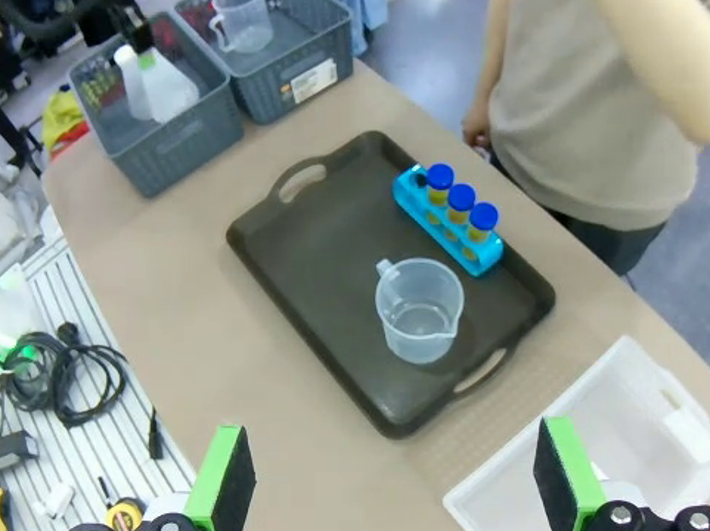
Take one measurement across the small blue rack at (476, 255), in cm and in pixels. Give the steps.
Actual size ≈ 17.6 cm
Edges: (400, 174), (493, 263)
Size in pixels = sqrt((493 - 400)^2 + (263 - 174)^2) = 129 px
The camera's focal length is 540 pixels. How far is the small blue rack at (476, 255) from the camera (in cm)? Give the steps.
Distance = focal length * actual size / size in pixels = 540 * 17.6 / 129 = 73.7 cm
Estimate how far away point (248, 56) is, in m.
0.93
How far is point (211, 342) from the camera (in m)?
0.70
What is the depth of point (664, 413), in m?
0.58
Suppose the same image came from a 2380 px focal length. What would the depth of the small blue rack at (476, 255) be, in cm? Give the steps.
Distance = focal length * actual size / size in pixels = 2380 * 17.6 / 129 = 324.7 cm
